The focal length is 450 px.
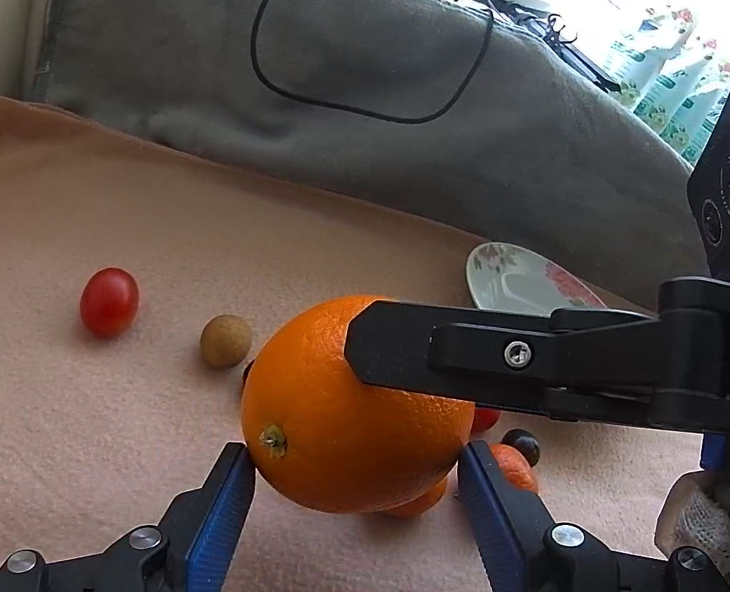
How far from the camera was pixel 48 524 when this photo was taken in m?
0.12

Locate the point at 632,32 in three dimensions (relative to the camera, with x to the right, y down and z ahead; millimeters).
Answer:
(364, -372, 450)

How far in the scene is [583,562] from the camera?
59 mm

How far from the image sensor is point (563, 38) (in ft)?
1.25

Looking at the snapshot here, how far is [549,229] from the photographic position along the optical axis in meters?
0.39

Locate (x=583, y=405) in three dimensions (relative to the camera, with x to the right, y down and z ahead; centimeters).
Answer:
(3.8, 1.8, 6.8)

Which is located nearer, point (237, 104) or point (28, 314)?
point (28, 314)

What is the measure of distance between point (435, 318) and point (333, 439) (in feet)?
0.12

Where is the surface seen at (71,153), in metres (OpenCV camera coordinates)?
(-0.221, -0.114, 0.272)

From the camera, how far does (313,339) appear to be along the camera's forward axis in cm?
10.3

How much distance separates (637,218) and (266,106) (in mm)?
360

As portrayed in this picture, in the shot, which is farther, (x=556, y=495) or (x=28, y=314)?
(x=556, y=495)

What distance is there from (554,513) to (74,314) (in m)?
0.28

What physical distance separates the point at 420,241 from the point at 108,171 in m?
0.25

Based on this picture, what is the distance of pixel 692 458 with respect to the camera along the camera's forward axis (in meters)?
0.30

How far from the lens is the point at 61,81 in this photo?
26.5 centimetres

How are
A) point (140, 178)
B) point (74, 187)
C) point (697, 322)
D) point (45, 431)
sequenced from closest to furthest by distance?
1. point (697, 322)
2. point (45, 431)
3. point (74, 187)
4. point (140, 178)

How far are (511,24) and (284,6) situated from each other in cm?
18.3

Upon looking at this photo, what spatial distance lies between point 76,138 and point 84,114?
29 mm

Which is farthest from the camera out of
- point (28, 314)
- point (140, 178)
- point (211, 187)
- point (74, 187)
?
point (211, 187)

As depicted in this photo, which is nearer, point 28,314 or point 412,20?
point 28,314

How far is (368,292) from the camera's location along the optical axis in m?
0.29

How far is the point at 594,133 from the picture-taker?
32.2cm
